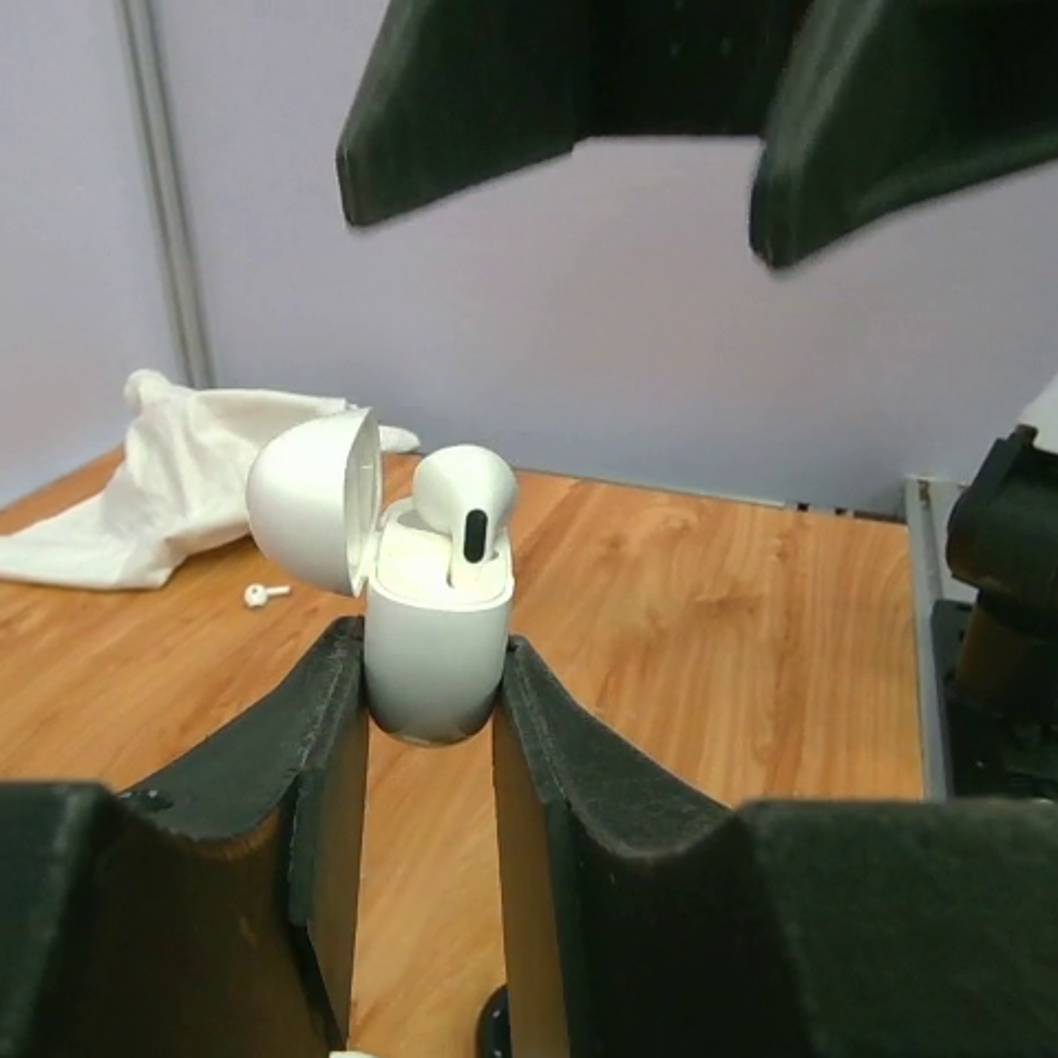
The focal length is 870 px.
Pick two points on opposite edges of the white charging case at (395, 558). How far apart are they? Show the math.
Physical span ≈ 4.8 cm
Edge pixels: (305, 423), (492, 703)
Span in the image = sqrt((492 - 305)^2 + (703 - 423)^2) = 337 px
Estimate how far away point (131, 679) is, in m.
0.523
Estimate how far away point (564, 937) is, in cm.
6.1
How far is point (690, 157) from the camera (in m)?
0.688
